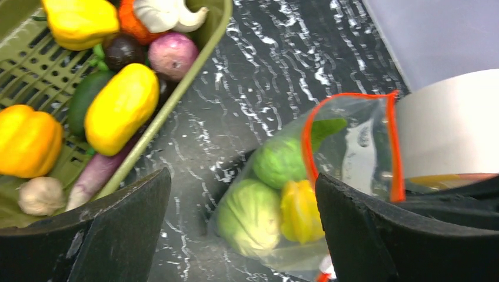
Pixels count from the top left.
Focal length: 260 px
The Euclidean distance from the gripper fingertips to the glossy yellow bell pepper @ (x=82, y=20) is 34.3cm.
With the gripper as reference, the olive-green plastic tub @ (x=44, y=70) sits to the left.
The pale papery garlic bulb @ (x=42, y=199) sits 28.6cm from the gripper's fingertips.
The remaining forward travel before the fingers are even with the olive-green plastic tub @ (x=44, y=70) is 23.8cm.
